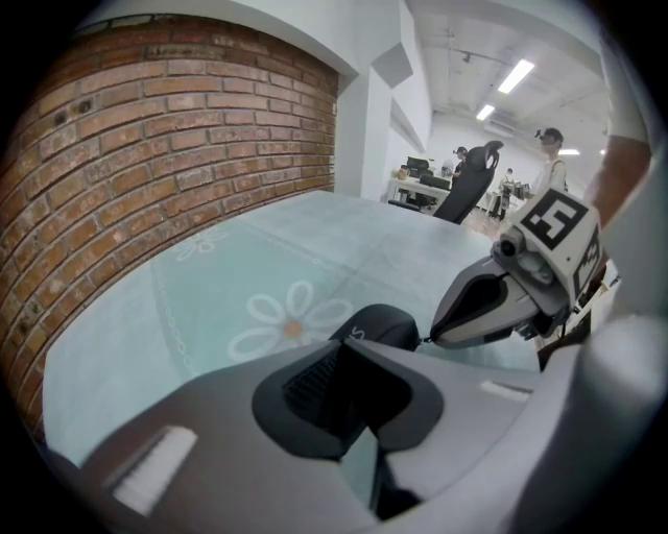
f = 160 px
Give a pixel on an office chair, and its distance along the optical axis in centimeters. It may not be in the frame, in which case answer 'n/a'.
(470,183), 60.0 centimetres
